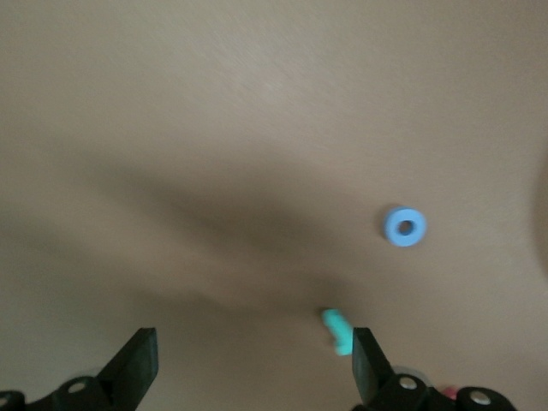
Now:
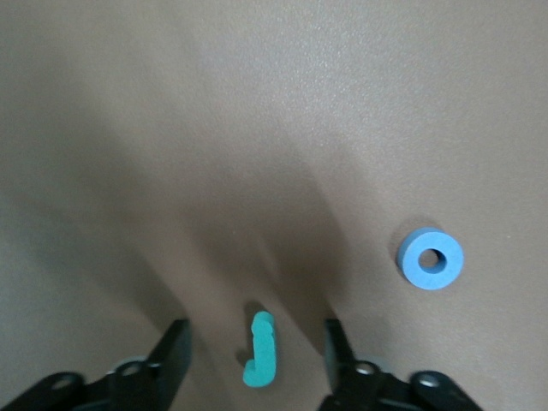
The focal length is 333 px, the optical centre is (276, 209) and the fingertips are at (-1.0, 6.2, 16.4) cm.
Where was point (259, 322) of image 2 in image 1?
[332, 317]
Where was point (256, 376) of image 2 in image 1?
[347, 349]
